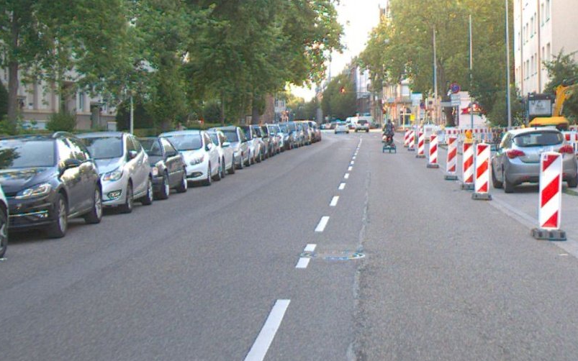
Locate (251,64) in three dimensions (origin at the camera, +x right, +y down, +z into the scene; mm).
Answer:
(-2393, -7112, 74768)

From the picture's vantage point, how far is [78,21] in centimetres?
3106

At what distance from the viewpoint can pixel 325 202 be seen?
23879mm

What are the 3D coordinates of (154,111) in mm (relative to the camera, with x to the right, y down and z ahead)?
(-6312, -3100, 55748)

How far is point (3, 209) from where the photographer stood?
14360 millimetres

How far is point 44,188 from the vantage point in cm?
1670

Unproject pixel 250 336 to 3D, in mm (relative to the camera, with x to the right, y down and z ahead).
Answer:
(-271, 1095, 8701)

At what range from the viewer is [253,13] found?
59773 millimetres

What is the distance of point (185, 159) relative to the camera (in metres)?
29.3

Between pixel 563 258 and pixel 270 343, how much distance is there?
6190mm

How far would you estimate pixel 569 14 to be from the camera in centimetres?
6866

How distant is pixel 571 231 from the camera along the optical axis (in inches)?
669

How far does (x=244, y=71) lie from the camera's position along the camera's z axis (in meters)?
73.8

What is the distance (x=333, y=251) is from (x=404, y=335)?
5.64 m
